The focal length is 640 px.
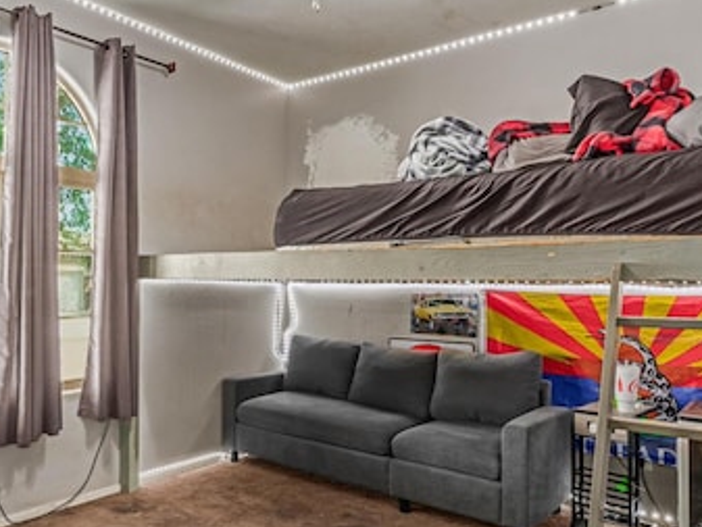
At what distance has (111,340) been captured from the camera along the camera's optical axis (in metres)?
3.35

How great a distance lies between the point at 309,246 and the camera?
3.24 meters

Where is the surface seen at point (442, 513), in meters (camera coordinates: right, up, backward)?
(0.49, -1.38, -3.60)

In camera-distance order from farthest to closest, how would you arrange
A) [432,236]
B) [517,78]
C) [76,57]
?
[517,78]
[76,57]
[432,236]

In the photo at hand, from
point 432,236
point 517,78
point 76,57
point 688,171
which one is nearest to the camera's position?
point 688,171

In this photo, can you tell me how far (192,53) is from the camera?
4.18m

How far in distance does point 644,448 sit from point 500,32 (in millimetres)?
2552

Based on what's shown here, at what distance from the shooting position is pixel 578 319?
3900 mm

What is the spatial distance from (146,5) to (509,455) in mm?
3081

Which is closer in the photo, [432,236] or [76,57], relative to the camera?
[432,236]

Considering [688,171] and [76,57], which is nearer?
[688,171]

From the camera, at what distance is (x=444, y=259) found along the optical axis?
2.65m

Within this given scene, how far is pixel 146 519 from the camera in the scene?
317 cm

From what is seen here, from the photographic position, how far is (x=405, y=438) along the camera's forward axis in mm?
3553

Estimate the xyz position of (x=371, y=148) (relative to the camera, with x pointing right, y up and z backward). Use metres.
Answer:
(0.12, 0.83, -4.78)

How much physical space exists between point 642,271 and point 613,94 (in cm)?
99

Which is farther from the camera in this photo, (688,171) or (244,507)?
(244,507)

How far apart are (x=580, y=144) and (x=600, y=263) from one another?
1.96ft

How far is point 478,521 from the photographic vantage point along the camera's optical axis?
11.5ft

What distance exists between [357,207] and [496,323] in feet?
5.08

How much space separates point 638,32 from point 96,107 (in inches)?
119

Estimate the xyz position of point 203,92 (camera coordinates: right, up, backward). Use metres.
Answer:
(-1.02, 1.16, -4.28)

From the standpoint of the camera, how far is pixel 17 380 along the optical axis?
9.45ft
